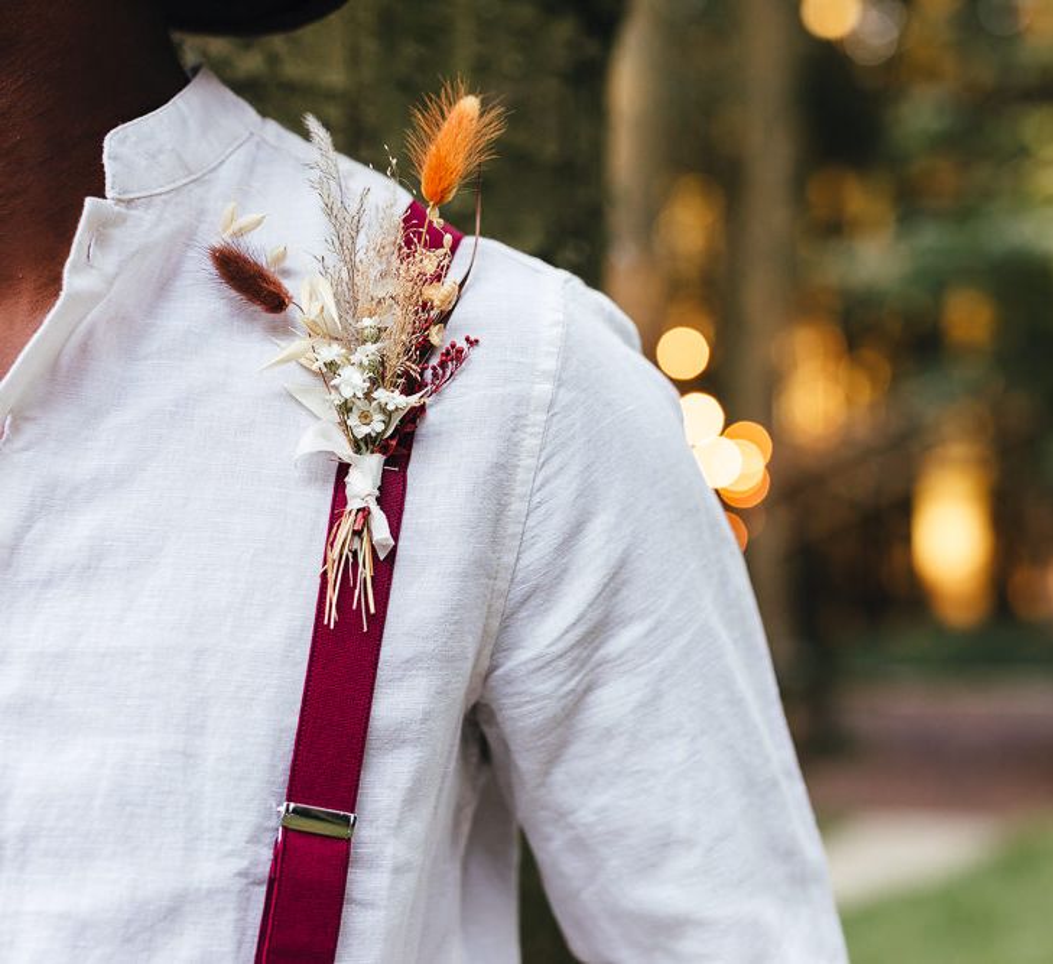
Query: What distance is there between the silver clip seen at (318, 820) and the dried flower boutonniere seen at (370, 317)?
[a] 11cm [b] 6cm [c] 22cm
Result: [c]
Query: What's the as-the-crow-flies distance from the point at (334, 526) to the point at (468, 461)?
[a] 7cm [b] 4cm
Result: [a]
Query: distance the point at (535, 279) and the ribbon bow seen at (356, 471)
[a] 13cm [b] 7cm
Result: [a]
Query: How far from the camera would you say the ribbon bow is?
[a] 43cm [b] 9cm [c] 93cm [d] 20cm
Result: [c]
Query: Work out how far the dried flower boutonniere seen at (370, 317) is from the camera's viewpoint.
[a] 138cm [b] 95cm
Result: [b]
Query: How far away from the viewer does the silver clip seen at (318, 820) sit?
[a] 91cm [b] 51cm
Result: [a]
